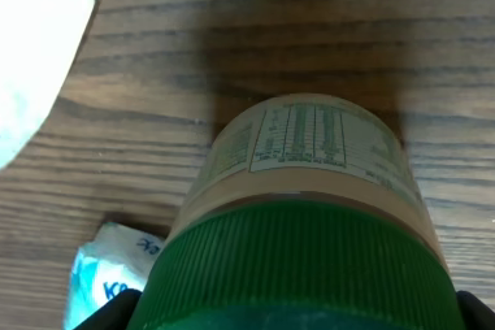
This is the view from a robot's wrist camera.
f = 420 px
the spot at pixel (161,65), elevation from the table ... 0.0 cm.
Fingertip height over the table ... 5.8 cm.
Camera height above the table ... 12.4 cm.
